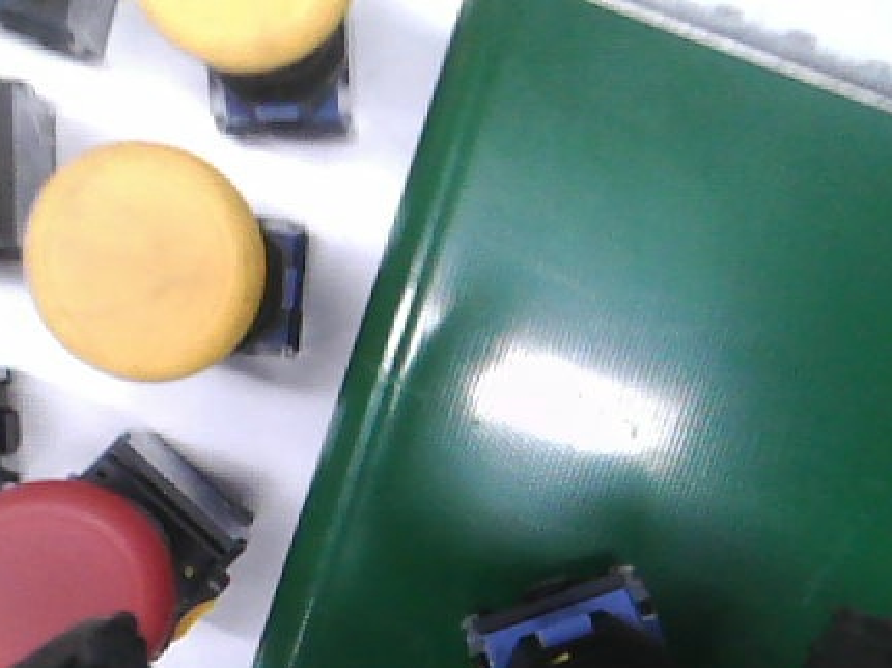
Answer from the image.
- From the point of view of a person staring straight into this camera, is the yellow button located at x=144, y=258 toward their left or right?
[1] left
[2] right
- 2
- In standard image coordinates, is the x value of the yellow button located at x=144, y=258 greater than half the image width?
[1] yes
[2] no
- 2
